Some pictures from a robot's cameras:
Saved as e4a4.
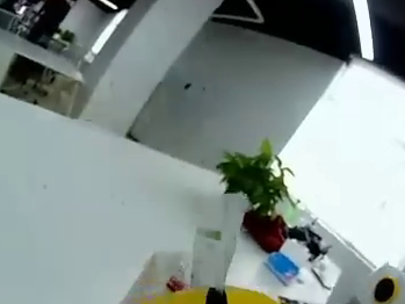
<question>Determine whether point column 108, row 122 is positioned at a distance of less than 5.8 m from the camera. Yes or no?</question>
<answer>Yes</answer>
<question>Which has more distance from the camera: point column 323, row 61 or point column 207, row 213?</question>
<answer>Point column 323, row 61</answer>
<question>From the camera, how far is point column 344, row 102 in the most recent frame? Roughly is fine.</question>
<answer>2.2 m</answer>
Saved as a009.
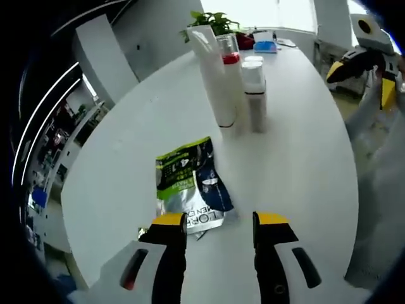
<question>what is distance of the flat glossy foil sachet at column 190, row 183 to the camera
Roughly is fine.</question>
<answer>0.2 m</answer>
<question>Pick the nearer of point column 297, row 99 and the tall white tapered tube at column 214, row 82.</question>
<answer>The tall white tapered tube at column 214, row 82</answer>
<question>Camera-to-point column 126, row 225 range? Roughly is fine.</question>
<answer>0.2 m</answer>
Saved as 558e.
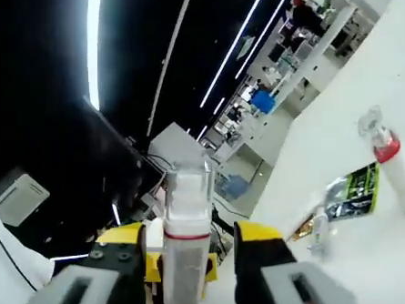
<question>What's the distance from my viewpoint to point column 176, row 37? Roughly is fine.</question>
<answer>2.8 m</answer>
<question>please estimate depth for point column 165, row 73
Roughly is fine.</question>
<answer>3.5 m</answer>
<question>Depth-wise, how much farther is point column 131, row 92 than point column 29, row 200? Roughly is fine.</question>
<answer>1.1 m</answer>
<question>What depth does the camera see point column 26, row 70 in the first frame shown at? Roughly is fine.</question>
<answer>2.4 m</answer>
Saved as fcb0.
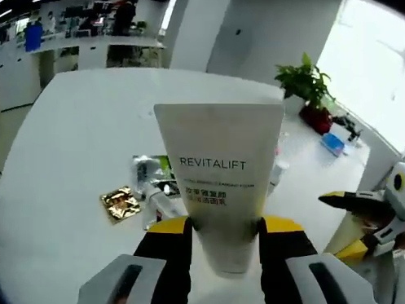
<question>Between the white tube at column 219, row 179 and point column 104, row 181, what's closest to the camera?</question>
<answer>The white tube at column 219, row 179</answer>
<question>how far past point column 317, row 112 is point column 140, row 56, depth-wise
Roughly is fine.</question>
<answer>2.4 m</answer>
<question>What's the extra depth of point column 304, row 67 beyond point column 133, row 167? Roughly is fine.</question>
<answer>0.5 m</answer>
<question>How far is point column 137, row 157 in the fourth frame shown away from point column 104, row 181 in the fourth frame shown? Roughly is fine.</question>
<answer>0.1 m</answer>
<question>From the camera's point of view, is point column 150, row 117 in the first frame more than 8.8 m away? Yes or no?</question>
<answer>No</answer>
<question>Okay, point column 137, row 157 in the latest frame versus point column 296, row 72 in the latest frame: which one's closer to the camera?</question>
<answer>Point column 137, row 157 in the latest frame</answer>
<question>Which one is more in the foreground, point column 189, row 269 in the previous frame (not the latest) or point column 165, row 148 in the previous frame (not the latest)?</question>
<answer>Point column 189, row 269 in the previous frame (not the latest)</answer>
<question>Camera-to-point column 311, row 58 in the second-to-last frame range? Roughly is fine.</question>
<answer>2.2 m</answer>
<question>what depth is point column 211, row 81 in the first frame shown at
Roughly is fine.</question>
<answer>3.1 m</answer>
